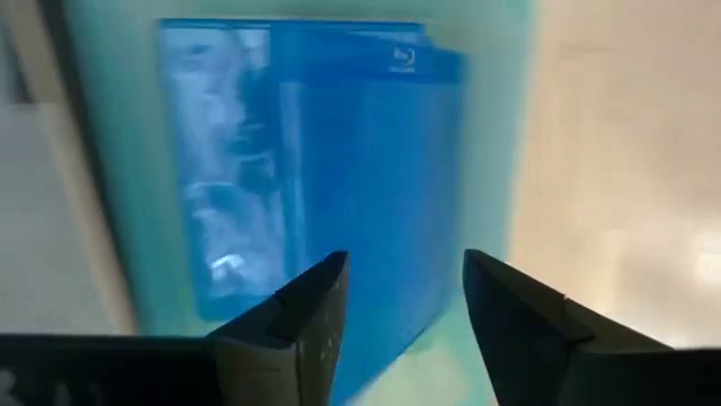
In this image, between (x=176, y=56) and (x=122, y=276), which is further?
(x=122, y=276)

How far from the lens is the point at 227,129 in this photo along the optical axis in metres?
0.210

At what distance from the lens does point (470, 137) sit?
0.244 m

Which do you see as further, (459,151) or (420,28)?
(459,151)

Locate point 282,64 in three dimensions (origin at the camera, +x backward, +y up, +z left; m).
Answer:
(-0.196, 0.076, 0.044)

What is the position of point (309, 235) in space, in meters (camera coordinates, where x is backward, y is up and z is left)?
(-0.226, -0.017, 0.034)

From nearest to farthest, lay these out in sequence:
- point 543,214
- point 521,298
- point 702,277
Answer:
point 521,298 < point 543,214 < point 702,277

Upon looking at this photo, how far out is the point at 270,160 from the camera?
21.3 cm

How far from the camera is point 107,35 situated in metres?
0.196

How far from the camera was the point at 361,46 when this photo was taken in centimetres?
20.0

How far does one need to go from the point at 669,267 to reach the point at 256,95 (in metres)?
0.345

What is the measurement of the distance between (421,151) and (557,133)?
0.104m

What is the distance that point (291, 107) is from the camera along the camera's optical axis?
0.203 meters

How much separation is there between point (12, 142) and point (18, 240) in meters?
0.059

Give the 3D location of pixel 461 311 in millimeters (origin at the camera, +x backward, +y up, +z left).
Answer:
(-280, -81, -75)

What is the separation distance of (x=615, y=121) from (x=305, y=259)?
0.774 ft

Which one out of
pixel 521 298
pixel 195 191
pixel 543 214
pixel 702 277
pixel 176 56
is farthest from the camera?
pixel 702 277

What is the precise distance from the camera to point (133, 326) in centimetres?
23.9

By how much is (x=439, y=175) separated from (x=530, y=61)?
9.5 cm

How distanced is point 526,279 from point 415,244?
156 millimetres

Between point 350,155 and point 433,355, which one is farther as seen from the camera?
point 433,355

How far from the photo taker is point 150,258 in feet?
0.761

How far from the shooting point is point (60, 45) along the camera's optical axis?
0.191 metres
